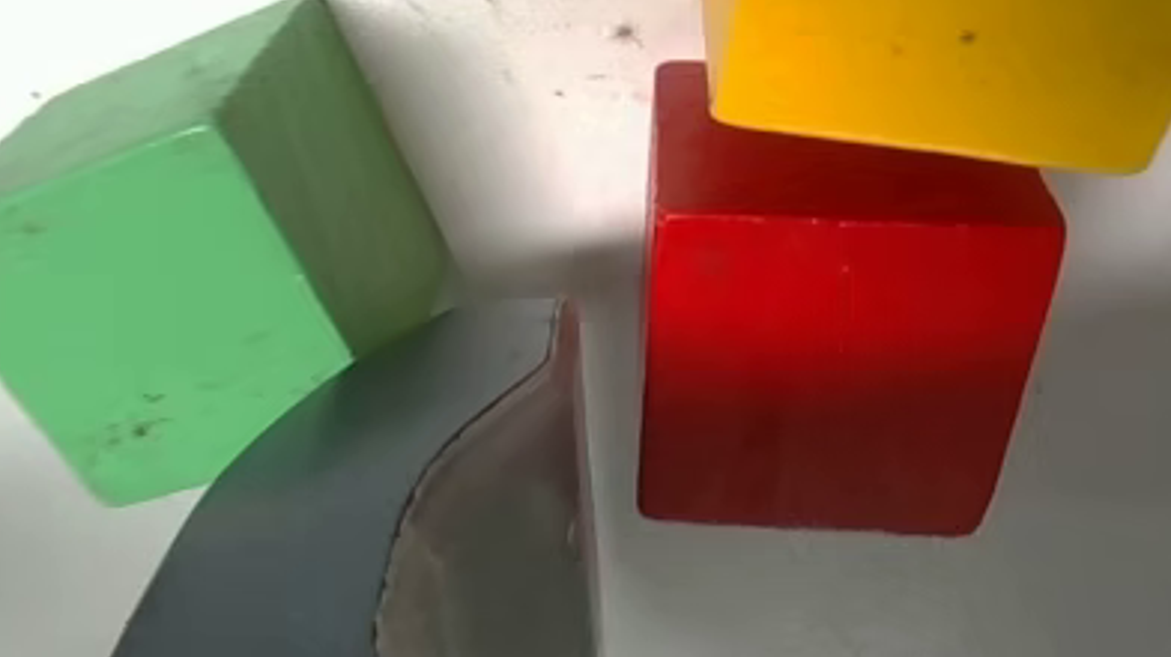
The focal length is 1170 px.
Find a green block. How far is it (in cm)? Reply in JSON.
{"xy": [198, 231], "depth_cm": 11.3}
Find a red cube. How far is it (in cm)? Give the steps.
Position in the image: (849, 297)
Edge pixels: (651, 290), (1047, 311)
Size in pixels = √((1047 - 651)² + (311 - 290)²) = 397 px
Actual size ≈ 3.9 cm
Distance from the camera = focal length × actual size / size in pixels = 1170 × 3.9 / 397 = 11.5 cm
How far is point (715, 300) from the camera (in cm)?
11.6
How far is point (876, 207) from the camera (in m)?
0.113
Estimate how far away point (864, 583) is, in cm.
19.4
